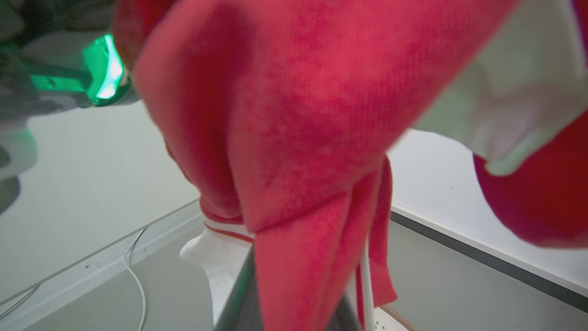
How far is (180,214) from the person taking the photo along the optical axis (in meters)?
0.71

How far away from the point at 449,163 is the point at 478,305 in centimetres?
35.5

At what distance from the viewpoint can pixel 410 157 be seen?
0.66 meters

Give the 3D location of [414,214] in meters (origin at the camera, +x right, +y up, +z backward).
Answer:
(0.396, -0.100, -0.721)

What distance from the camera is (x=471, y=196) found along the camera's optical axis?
579 mm

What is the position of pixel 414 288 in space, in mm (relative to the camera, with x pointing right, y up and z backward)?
(318, -276, -574)

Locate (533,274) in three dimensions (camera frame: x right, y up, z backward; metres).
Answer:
(0.624, -0.237, -0.539)

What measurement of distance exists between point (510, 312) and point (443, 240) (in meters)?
0.24

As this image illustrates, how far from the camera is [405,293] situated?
0.57 m

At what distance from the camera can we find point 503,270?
1.877 ft

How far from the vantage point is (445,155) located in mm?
584

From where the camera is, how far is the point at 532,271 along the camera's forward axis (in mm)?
529

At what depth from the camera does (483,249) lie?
23.35 inches

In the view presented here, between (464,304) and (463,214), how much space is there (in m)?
0.24

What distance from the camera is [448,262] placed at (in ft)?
2.05
